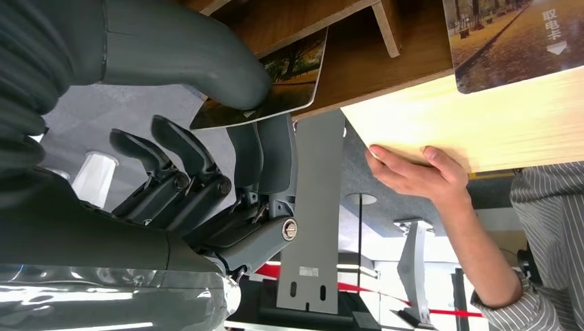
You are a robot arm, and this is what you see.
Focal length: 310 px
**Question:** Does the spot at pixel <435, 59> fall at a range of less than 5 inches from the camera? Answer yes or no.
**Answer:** Yes

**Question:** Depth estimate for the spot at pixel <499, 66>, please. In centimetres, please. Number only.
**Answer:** 8.3

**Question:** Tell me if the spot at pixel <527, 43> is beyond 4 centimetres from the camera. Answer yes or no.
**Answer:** Yes

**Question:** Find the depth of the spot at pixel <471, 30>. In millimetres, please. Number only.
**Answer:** 90

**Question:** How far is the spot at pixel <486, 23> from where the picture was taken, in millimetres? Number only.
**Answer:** 88

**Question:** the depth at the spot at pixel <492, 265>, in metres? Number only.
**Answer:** 0.378

